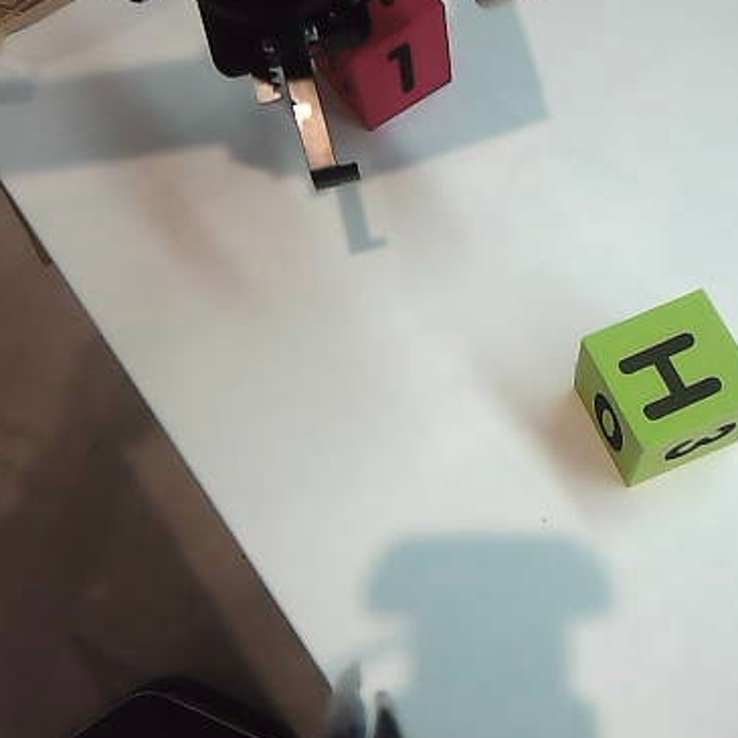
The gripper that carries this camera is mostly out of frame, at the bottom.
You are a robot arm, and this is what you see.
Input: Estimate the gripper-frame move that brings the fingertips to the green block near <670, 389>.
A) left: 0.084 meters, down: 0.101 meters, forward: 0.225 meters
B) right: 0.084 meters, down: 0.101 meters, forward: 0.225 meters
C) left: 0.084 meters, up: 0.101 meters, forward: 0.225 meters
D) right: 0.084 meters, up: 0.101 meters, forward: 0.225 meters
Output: B
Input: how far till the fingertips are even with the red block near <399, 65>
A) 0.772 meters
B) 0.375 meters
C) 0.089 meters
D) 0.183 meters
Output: B
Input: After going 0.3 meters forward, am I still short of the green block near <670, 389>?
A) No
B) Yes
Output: A
